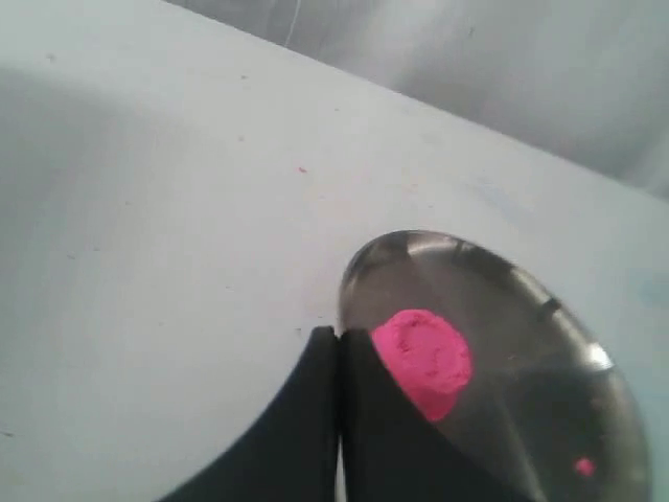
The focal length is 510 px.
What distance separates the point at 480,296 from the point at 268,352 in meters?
0.23

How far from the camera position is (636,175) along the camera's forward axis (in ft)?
2.99

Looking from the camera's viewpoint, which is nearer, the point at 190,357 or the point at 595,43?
the point at 190,357

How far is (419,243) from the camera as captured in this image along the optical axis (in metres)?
0.46

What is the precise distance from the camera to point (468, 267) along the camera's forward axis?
0.48m

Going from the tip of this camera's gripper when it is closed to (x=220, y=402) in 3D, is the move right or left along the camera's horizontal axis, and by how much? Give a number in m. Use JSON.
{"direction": "left", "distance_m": 0.061}

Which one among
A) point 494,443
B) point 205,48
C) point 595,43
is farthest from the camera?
point 595,43

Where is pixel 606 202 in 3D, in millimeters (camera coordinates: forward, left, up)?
(801, -422, 40)

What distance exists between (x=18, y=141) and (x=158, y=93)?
0.15 m

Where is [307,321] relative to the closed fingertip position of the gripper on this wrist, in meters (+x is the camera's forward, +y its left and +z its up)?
(0.224, 0.019, -0.031)

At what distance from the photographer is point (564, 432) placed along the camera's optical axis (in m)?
0.37

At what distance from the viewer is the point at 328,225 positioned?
1.435ft

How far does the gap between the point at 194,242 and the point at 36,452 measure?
161 millimetres

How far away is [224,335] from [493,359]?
21.5 centimetres

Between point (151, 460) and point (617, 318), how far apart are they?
48.7 cm

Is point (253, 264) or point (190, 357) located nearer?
point (190, 357)

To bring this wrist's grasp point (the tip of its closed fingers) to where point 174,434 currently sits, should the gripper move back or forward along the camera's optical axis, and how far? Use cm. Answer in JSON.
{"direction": "forward", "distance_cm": 13.0}

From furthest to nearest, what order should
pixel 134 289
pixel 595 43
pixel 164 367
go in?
1. pixel 595 43
2. pixel 134 289
3. pixel 164 367

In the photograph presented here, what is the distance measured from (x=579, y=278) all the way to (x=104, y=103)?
1.667ft

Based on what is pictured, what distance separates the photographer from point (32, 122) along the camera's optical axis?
374 mm

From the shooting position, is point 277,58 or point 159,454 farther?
point 277,58

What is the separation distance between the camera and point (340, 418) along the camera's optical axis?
3.69 inches

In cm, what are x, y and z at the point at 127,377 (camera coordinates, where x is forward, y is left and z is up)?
(26.0, 10.3, -7.5)

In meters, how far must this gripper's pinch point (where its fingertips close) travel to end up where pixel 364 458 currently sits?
0.05

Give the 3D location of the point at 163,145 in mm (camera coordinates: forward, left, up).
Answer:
(420, 138, 67)

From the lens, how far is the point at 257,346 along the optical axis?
1.018ft

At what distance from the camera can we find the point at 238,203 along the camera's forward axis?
0.41m
